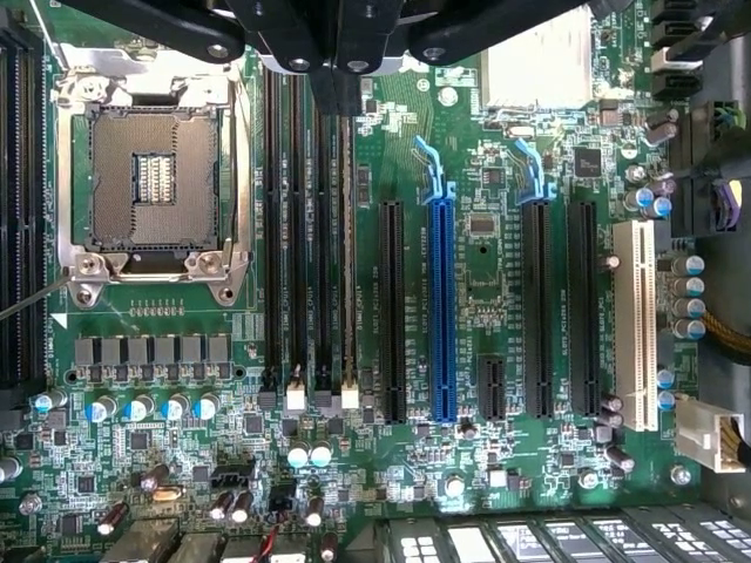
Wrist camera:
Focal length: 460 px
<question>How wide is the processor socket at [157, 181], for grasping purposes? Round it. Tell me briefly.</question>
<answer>8 centimetres wide.</answer>
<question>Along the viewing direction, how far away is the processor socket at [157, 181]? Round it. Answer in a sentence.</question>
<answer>It's 19 centimetres away.</answer>
